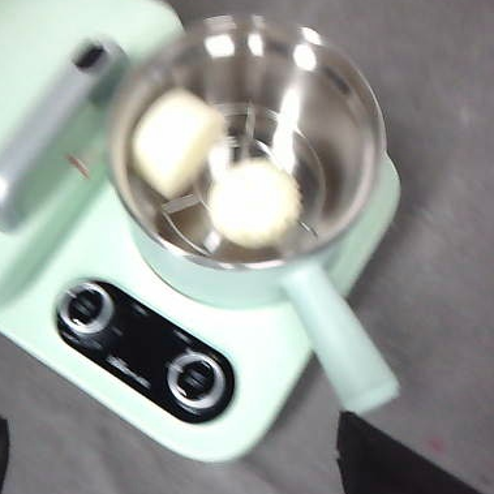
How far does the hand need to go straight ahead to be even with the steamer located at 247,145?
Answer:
28.7 cm or so.
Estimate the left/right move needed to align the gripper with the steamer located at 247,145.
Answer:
Roughly 4.8 cm right.
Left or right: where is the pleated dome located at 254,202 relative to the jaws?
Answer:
Right, I think.
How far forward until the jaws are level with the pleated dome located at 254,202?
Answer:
That'd be 23.3 cm.
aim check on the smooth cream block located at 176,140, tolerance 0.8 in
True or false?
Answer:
False
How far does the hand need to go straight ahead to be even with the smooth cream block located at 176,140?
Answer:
Estimated 25.4 cm.
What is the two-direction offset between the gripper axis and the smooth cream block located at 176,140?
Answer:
Shift 0.2 cm right and 3.1 cm up.
